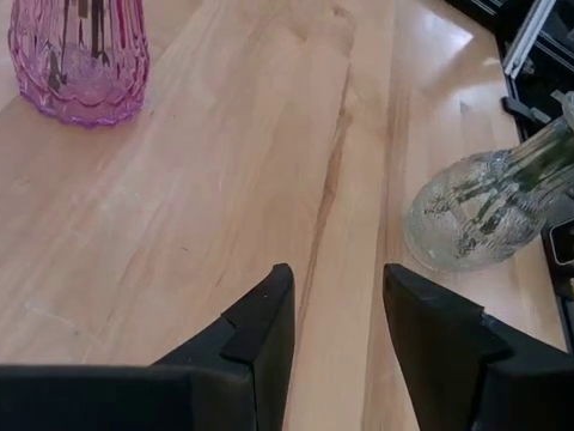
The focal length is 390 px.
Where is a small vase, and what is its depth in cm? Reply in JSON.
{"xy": [480, 207], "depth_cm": 23.3}
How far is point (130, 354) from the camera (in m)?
0.173
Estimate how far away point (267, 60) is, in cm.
31.7
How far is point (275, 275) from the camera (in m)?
0.097
